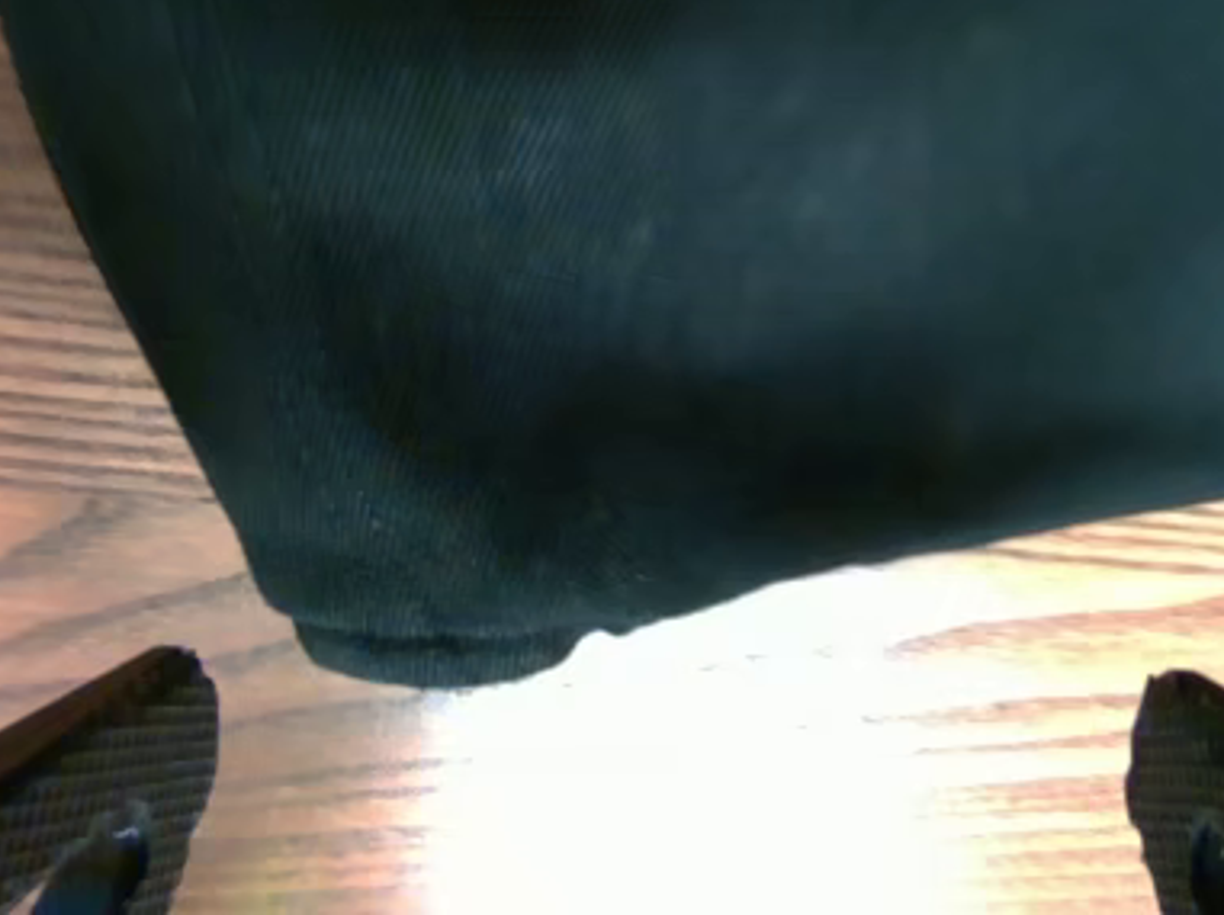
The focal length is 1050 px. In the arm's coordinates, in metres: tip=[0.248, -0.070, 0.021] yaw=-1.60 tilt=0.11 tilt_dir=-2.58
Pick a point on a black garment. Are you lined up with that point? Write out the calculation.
Black garment: pixel (788, 165)
Spot straight below the gripper: (658, 476)
Offset right in the image: about 0.013 m
Offset up in the image: about 0.039 m
Image right, in the arm's axes = (cos(yaw), sin(yaw)) = (cos(-1.60), sin(-1.60)) = (-0.029, -1.000)
Image up, in the arm's axes = (-sin(yaw), cos(yaw)) = (1.000, -0.029)
Move = offset right * image right + offset up * image up = 0.013 * (-0.029, -1.000) + 0.039 * (1.000, -0.029) = (0.039, -0.014) m
New position = tip + move = (0.248, -0.070) + (0.039, -0.014) = (0.287, -0.084) m
Length of the move = sqrt(0.039^2 + (-0.014)^2) = 0.041 m
Lined up (within 0.02 m)? 0.041 >= 0.02, so no
